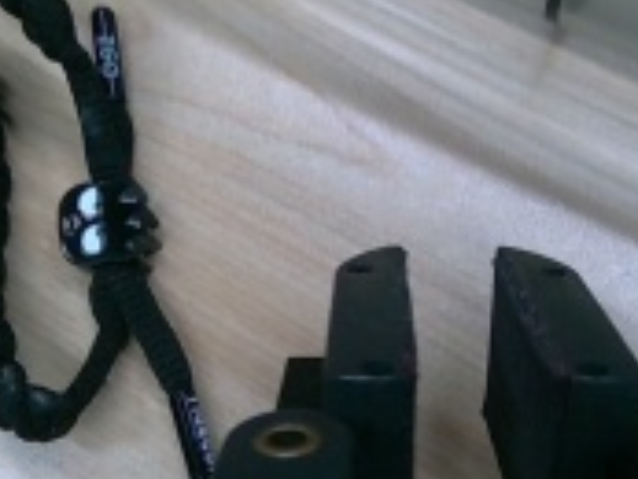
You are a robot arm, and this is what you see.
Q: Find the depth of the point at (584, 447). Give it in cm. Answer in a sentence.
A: The point at (584, 447) sits 7.2cm from the camera.
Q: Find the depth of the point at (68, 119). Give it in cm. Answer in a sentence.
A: The point at (68, 119) sits 14.3cm from the camera.
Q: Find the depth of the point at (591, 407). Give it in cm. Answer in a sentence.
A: The point at (591, 407) sits 7.1cm from the camera.
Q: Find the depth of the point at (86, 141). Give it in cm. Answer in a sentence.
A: The point at (86, 141) sits 13.5cm from the camera.
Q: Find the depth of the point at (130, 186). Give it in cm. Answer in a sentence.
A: The point at (130, 186) sits 13.2cm from the camera.
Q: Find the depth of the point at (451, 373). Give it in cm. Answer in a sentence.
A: The point at (451, 373) sits 12.0cm from the camera.
